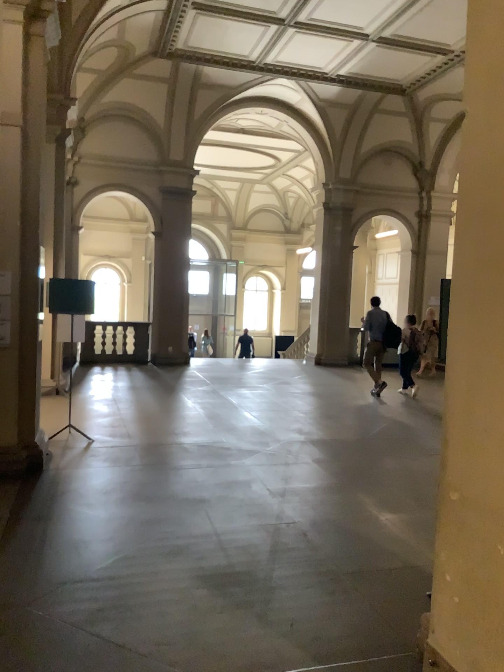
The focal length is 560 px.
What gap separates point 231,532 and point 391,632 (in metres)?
1.40

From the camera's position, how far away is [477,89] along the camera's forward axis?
221cm

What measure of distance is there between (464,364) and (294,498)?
274 cm

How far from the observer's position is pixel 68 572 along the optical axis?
331 cm

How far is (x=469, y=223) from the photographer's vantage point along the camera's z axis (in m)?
2.27

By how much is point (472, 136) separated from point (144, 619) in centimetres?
273

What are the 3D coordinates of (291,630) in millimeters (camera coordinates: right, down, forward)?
(204, 1522, 2838)

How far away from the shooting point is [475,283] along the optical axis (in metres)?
2.21

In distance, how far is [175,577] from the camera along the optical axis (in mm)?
3301

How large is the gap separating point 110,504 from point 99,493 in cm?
25

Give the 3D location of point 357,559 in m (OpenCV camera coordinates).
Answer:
(0.69, 1.49, 3.63)

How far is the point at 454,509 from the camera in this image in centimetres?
227

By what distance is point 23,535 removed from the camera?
374 cm

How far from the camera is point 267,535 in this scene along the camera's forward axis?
12.9 feet

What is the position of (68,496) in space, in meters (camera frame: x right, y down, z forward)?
(-1.46, 1.33, 4.48)

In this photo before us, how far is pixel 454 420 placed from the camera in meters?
2.31
